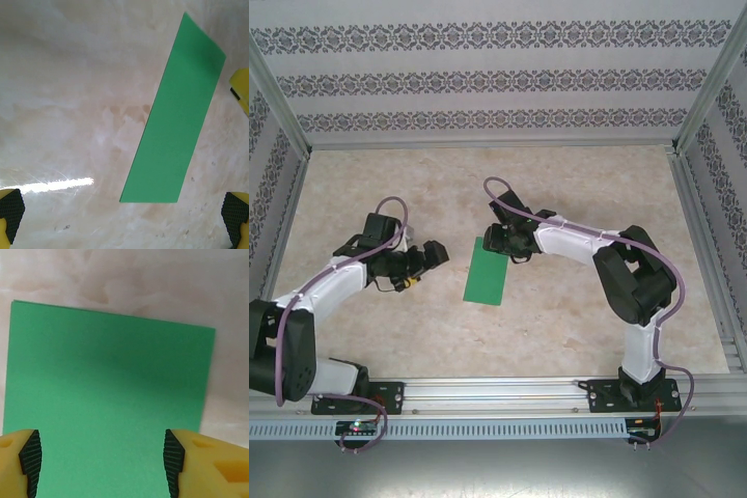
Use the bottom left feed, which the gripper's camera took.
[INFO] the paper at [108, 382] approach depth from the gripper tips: 0.036 meters.
